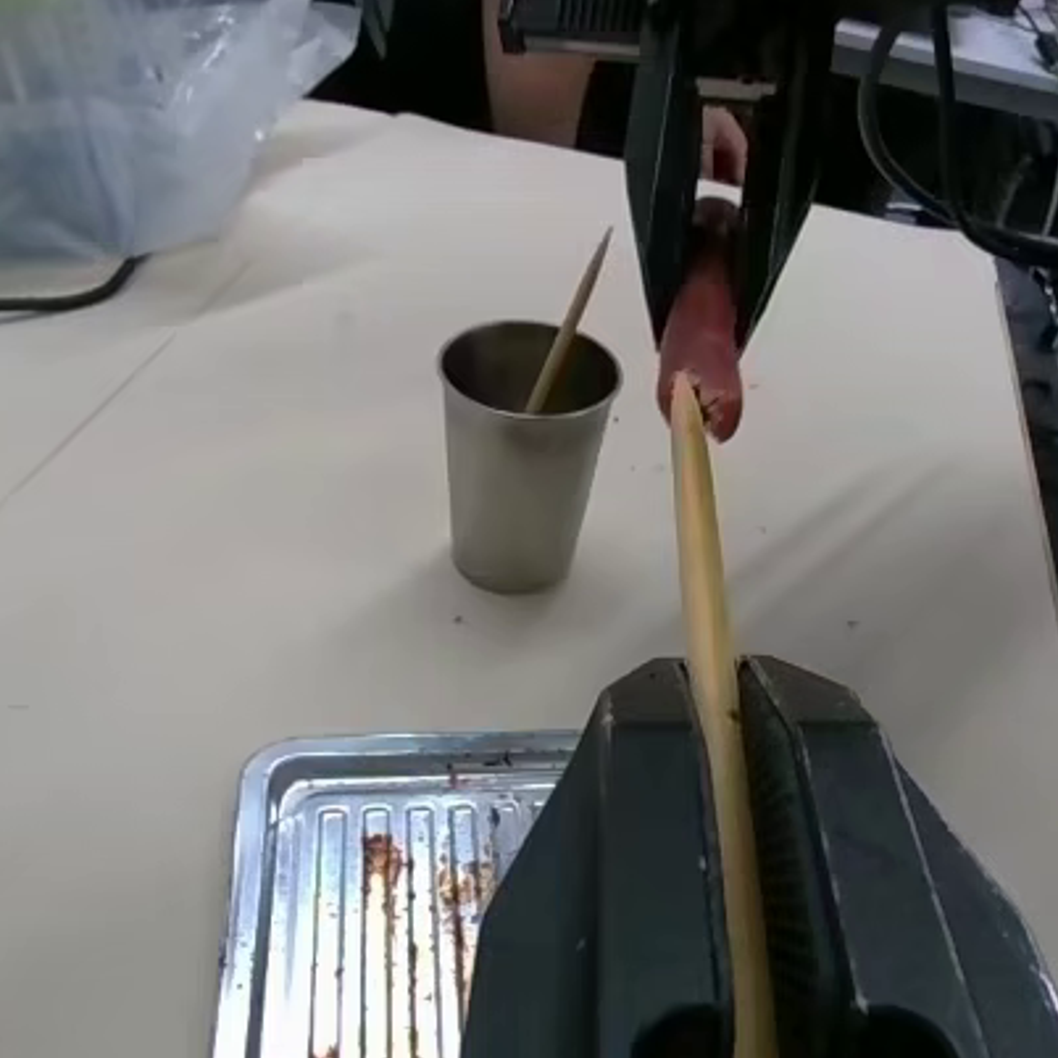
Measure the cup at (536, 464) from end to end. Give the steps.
Physical size ≈ 9.4 cm
Opposite edges: (525, 322), (546, 587)
Size in the image = √((546 - 525)² + (587 - 322)²) = 266 px
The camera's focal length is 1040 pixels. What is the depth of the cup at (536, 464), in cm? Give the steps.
Distance from the camera = focal length × physical size / size in the image = 1040 × 9.4 / 266 = 36.8 cm
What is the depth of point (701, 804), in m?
0.071
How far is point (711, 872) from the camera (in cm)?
6.6
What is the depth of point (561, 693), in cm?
35.1
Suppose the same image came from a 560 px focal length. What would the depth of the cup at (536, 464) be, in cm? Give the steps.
Distance from the camera = focal length × physical size / size in the image = 560 × 9.4 / 266 = 19.8 cm
